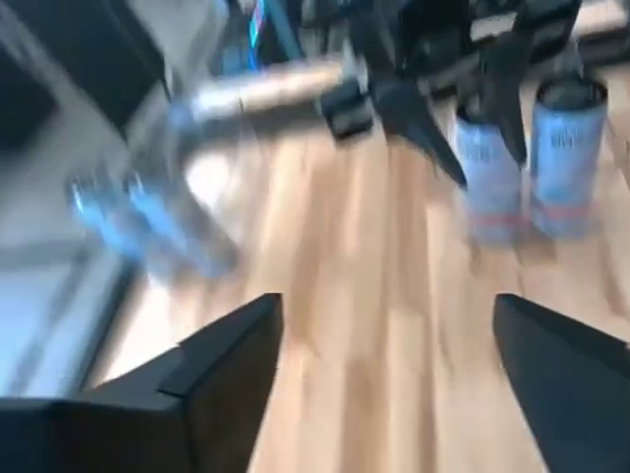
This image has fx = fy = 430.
**Question:** From the fingertips, how far forward (along the gripper axis) is the can at <570, 105> (inches)?
**Answer:** 9.9

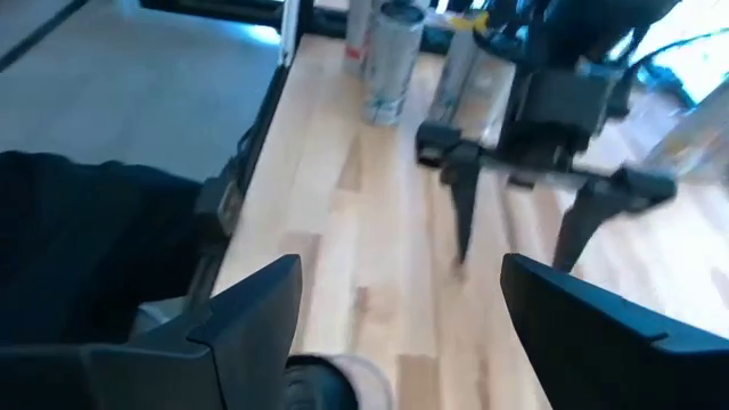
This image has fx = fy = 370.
**Question:** From the fingertips, how far forward (along the gripper axis) is the can at <399, 26> (inches)?
**Answer:** 14.6

